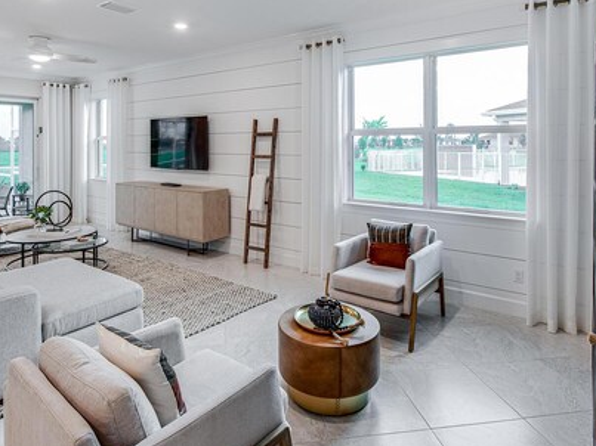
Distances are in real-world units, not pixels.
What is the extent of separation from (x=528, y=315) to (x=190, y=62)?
16.7 feet

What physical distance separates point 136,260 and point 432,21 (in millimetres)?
4180

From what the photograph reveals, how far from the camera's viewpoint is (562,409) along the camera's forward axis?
8.13 feet

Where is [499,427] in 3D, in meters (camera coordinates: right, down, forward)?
(1.00, 1.02, 2.33)

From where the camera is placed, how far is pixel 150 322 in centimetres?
352

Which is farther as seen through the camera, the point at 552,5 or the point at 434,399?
the point at 552,5

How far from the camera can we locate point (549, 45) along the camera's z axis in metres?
3.41

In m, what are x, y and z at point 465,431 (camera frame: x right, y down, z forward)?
(0.82, 1.03, 2.29)

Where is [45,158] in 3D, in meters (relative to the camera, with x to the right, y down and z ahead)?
(-4.36, -1.11, 7.54)

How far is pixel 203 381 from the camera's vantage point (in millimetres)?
1842

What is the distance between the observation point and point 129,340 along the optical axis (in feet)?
5.00

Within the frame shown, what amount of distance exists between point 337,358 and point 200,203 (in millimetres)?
3679

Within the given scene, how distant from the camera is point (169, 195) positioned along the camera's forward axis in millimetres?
5905

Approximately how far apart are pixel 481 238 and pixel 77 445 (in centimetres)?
366

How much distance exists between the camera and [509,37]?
12.2ft

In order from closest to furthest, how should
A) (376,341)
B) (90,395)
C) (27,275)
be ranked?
(90,395) → (376,341) → (27,275)

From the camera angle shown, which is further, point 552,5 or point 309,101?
point 309,101

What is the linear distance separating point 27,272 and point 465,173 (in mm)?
3741

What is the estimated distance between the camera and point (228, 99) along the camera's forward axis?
570 centimetres

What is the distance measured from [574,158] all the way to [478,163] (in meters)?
0.80

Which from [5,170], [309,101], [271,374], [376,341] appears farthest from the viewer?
[5,170]

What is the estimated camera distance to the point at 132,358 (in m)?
1.44

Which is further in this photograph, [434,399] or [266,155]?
[266,155]
